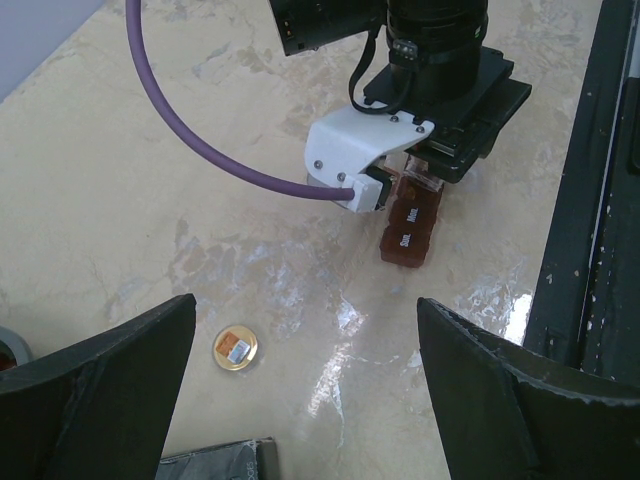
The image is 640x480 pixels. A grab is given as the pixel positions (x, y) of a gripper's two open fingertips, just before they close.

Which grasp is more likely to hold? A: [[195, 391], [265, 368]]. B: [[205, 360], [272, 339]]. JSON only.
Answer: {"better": "B", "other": "slips"}

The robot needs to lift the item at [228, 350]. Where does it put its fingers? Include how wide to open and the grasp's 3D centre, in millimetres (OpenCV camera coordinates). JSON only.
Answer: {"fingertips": [[217, 380], [258, 321]], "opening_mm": 57, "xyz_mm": [-74, 90, 328]}

